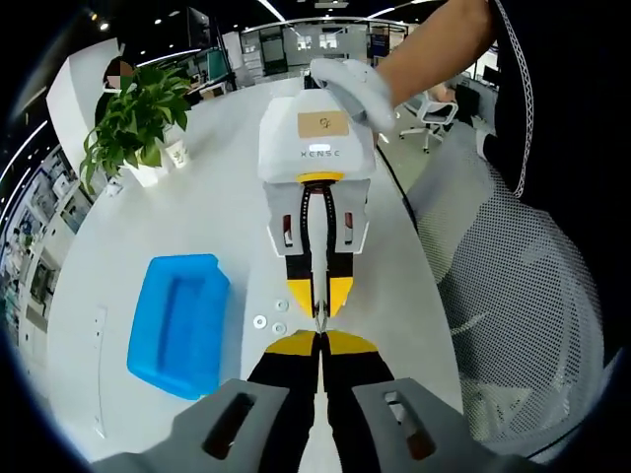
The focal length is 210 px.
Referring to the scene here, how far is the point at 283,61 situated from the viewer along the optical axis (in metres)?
4.030

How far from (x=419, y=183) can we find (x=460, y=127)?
114 millimetres

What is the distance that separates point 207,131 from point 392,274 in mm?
803

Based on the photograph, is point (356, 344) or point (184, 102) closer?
point (356, 344)

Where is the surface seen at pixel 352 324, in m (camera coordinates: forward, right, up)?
(0.212, 0.036, -0.095)

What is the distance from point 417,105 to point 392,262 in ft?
6.640

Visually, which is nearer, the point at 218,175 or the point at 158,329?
the point at 158,329

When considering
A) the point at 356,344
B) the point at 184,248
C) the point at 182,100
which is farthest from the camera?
the point at 182,100

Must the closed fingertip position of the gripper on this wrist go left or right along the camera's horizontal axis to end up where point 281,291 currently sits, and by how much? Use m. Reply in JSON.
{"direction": "left", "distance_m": 0.049}

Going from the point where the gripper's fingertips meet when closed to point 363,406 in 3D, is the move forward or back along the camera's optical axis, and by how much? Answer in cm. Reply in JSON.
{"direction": "back", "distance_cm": 7.2}

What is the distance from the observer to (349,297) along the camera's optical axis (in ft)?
0.763

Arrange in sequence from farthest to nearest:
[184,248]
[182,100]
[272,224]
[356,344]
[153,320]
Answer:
1. [182,100]
2. [184,248]
3. [153,320]
4. [272,224]
5. [356,344]

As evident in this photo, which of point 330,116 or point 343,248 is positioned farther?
point 343,248

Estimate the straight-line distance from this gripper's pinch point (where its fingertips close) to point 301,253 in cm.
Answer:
7.6

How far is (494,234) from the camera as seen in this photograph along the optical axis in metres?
0.180

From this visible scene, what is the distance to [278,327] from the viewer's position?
0.217 metres

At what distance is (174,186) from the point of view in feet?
1.397

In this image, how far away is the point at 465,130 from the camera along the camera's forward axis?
0.197 m

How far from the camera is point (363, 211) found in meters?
0.168

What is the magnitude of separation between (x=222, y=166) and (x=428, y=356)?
53.9 cm

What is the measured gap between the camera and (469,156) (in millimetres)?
202

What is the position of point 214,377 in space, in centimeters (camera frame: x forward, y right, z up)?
(17.0, -11.6, -15.5)

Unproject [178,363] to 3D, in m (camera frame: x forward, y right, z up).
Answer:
(0.183, -0.178, -0.159)

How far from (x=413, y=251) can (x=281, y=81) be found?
1523 millimetres

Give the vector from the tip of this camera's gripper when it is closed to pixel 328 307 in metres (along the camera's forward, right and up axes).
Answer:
(0.069, 0.005, -0.006)

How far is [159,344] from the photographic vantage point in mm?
194

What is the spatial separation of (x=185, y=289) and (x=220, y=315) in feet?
0.274
